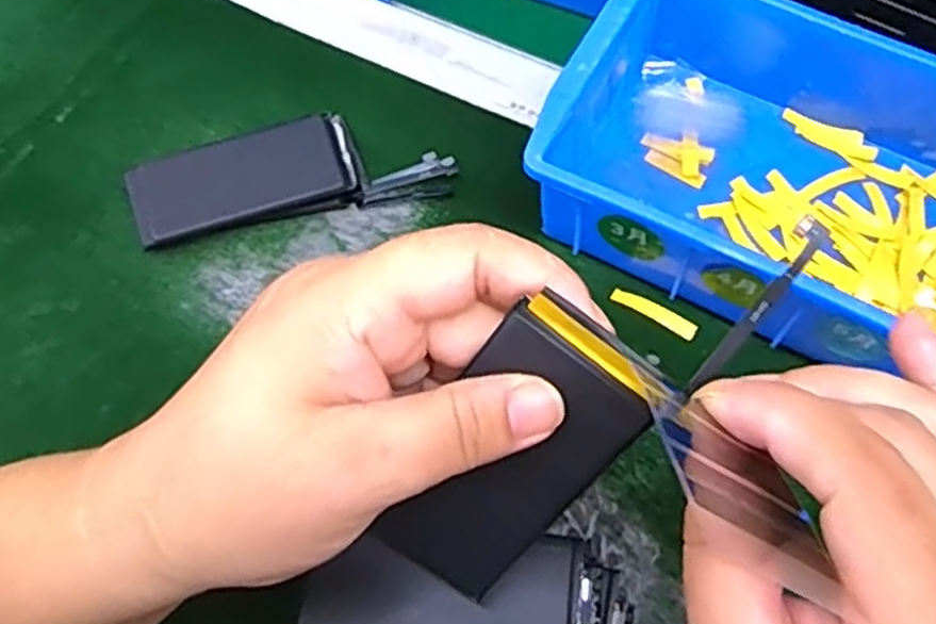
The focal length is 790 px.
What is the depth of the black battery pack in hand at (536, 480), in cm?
20.7
